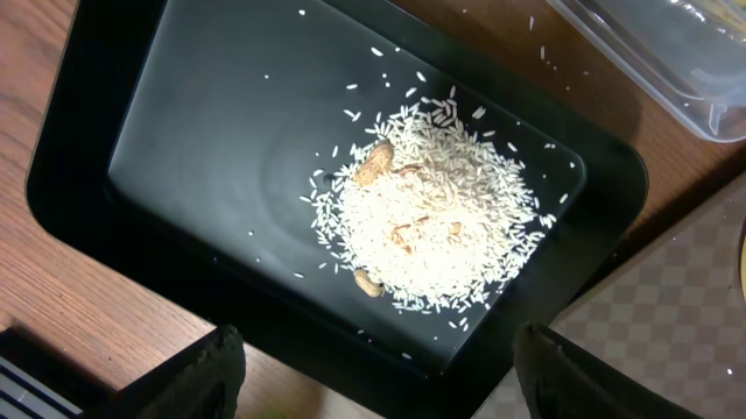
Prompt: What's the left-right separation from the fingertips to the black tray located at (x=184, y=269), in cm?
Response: 11.5cm left

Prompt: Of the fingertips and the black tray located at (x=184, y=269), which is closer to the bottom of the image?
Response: the fingertips

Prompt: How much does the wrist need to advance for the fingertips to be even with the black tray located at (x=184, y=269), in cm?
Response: 11.7cm

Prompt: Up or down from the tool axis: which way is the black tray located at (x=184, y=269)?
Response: down

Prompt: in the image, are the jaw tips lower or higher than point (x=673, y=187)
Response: lower

